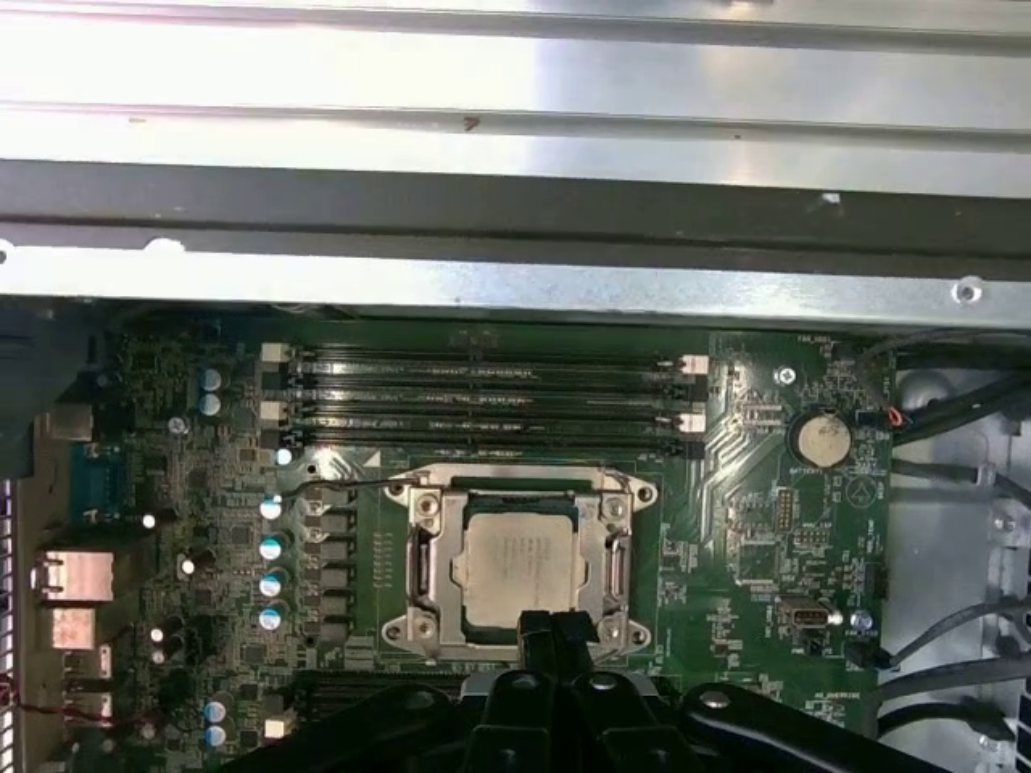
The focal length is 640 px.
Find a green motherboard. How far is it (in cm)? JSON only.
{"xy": [274, 578], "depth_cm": 23.6}
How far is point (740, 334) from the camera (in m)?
0.245
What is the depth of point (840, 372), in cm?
24.6
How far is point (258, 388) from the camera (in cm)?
23.8
